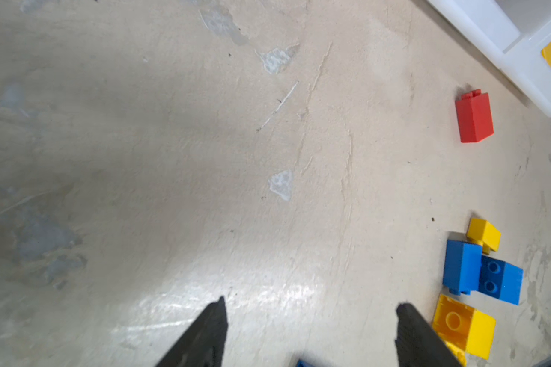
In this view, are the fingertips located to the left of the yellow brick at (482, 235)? yes
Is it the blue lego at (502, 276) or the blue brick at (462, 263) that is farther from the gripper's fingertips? blue lego
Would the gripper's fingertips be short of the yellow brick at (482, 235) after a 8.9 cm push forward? yes
